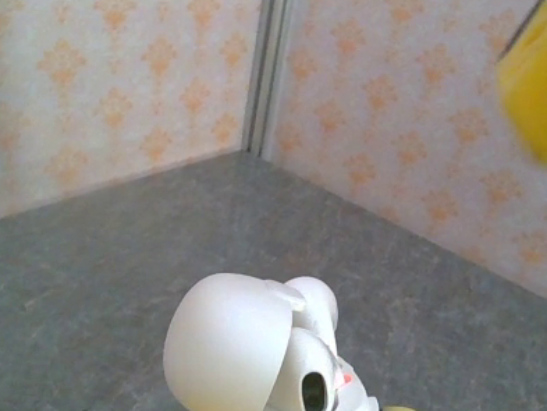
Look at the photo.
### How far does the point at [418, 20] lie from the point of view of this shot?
It's 29 in away.

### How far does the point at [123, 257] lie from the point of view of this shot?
It's 24 in away.

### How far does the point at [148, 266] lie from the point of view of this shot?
It's 23 in away.

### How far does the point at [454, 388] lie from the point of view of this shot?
It's 20 in away.

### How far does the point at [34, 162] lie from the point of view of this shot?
It's 26 in away.

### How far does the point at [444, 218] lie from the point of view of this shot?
It's 31 in away.

